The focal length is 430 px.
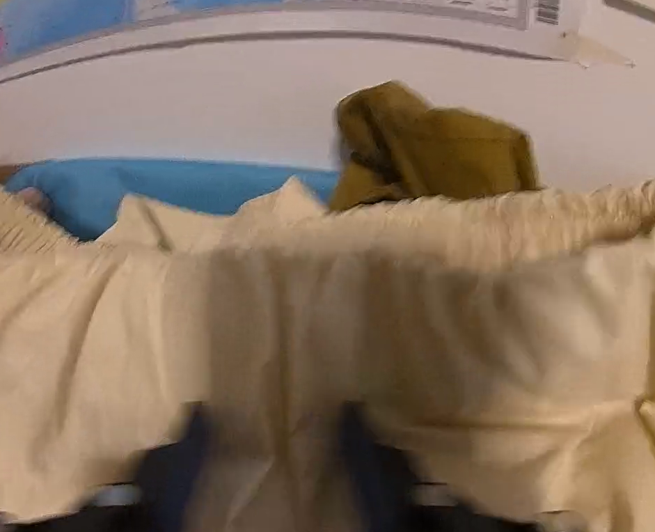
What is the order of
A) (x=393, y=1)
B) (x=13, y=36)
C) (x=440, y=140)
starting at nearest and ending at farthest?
(x=440, y=140), (x=393, y=1), (x=13, y=36)

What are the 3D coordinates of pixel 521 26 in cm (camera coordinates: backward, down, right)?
(-19.6, -13.4, 11.0)

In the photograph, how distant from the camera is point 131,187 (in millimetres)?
319

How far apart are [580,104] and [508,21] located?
6.2 centimetres

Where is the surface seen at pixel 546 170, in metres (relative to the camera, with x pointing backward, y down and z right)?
(-0.244, -0.062, 0.138)

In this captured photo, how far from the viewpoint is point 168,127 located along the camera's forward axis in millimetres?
302

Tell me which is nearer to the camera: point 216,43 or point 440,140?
point 440,140

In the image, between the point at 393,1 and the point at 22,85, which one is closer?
the point at 393,1

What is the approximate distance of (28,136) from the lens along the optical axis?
339mm

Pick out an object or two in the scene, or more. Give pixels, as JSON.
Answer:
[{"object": "cream garment", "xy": [339, 340]}]

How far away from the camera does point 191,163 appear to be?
0.305 metres

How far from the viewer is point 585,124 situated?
0.710ft

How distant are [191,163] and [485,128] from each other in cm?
22.4

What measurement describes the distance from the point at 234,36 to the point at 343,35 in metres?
0.070

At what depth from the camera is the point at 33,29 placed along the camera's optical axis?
0.862ft

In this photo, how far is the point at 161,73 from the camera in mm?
274

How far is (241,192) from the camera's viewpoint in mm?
295

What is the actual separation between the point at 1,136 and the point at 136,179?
0.204m
